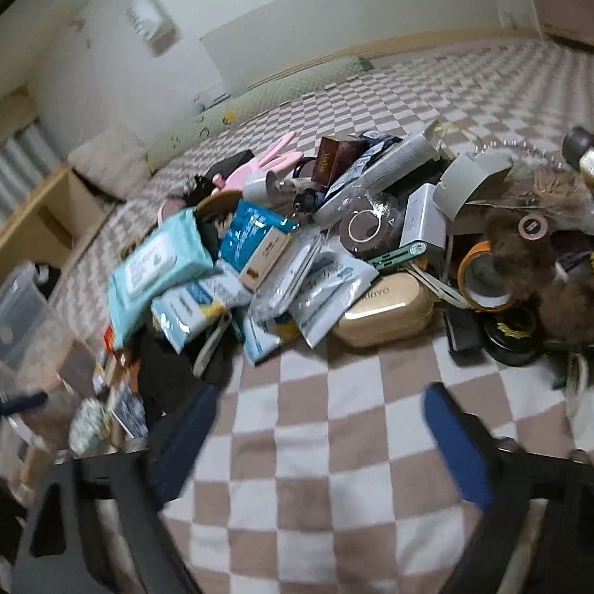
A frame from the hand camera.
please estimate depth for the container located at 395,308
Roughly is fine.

About 18 cm.

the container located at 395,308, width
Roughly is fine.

About 4 cm.

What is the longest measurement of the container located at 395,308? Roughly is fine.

About 6 cm.

